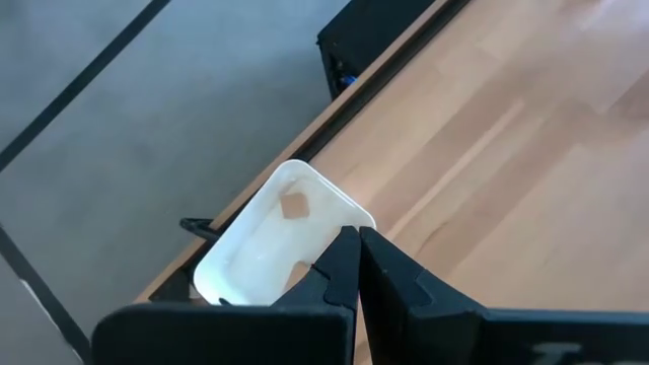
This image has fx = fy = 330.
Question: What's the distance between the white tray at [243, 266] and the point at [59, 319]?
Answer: Around 1.43 m.

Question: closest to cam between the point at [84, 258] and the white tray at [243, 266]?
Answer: Pretty sure it's the white tray at [243, 266].

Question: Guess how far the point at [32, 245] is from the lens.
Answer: Maybe 1.42 m.

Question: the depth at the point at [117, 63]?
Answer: 1.49 m from the camera.

